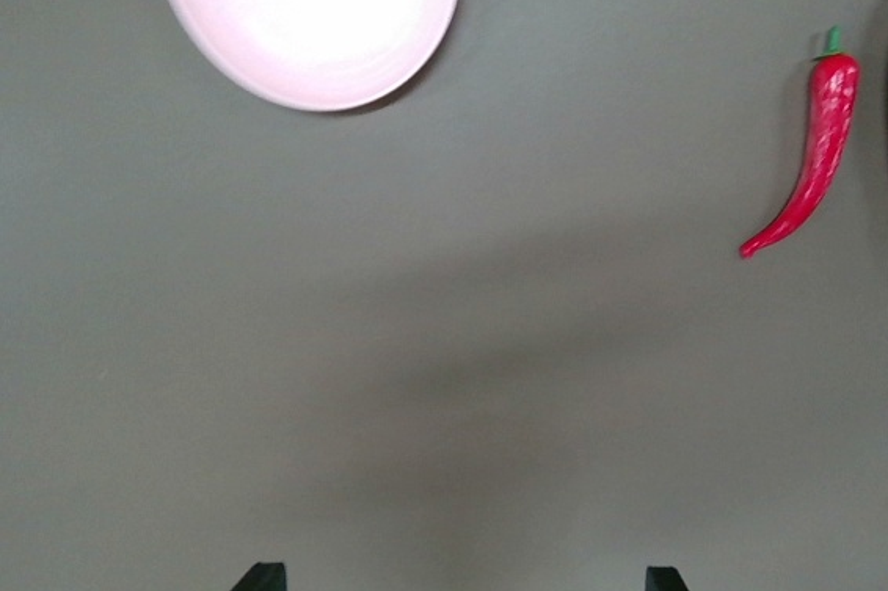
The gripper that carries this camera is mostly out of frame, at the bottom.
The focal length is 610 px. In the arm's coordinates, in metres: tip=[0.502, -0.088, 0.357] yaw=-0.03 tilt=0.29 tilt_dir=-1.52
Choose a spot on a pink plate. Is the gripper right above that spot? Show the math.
Pink plate: pixel (314, 30)
Going straight down, the gripper lands at: (481, 262)
Gap right in the picture ≈ -0.112 m
Gap up in the picture ≈ 0.174 m
Picture right, in the arm's axes = (cos(yaw), sin(yaw)) = (cos(-0.03), sin(-0.03)) = (1.000, -0.030)
Picture up, in the arm's axes = (-sin(yaw), cos(yaw)) = (0.030, 1.000)
Move = gap right × picture right + gap up × picture up = -0.112 × (1.000, -0.030) + 0.174 × (0.030, 1.000) = (-0.107, 0.177) m
Goal = tip + move = (0.502, -0.088) + (-0.107, 0.177) = (0.395, 0.089) m
Distance to move = √((-0.107)² + 0.177²) = 0.207 m
Lined up (within 0.02 m)? 0.207 ≥ 0.02, so no
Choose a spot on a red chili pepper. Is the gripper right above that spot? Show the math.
Red chili pepper: pixel (824, 141)
Going straight down, the gripper lands at: (481, 262)
Gap right in the picture ≈ 0.263 m
Gap up in the picture ≈ 0.089 m
Picture right, in the arm's axes = (cos(yaw), sin(yaw)) = (cos(-0.03), sin(-0.03)) = (1.000, -0.030)
Picture up, in the arm's axes = (-sin(yaw), cos(yaw)) = (0.030, 1.000)
Move = gap right × picture right + gap up × picture up = 0.263 × (1.000, -0.030) + 0.089 × (0.030, 1.000) = (0.266, 0.081) m
Goal = tip + move = (0.502, -0.088) + (0.266, 0.081) = (0.768, -0.007) m
Distance to move = √(0.266² + 0.081²) = 0.278 m
Lined up (within 0.02 m)? 0.278 ≥ 0.02, so no
